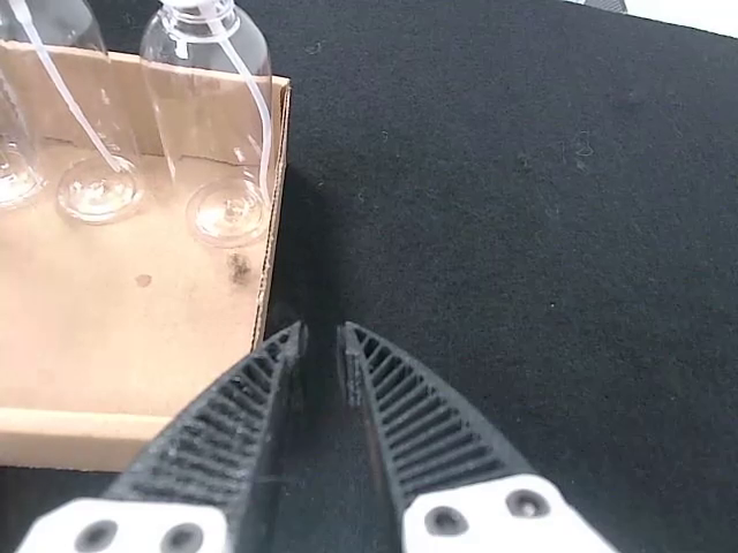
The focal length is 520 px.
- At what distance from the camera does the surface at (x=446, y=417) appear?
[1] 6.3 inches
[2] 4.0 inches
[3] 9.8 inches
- 2
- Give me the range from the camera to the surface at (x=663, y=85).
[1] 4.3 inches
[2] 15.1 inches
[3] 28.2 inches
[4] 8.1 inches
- 2
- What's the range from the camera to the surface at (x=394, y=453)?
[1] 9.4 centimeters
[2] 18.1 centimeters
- 1
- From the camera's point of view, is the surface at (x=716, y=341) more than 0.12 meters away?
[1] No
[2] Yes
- 2
